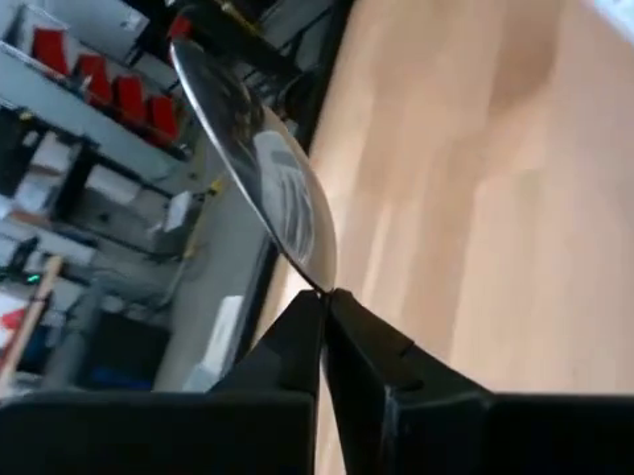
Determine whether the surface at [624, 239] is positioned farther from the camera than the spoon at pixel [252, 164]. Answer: yes
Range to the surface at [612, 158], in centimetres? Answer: I'd estimate 26.9 centimetres.
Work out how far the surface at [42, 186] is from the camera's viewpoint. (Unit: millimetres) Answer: The surface at [42, 186] sits about 3172 millimetres away.
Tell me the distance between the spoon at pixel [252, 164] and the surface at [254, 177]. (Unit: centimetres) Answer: Around 0.3 centimetres.
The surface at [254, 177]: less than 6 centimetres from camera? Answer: no
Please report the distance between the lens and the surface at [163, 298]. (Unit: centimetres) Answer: Maybe 355.3 centimetres.
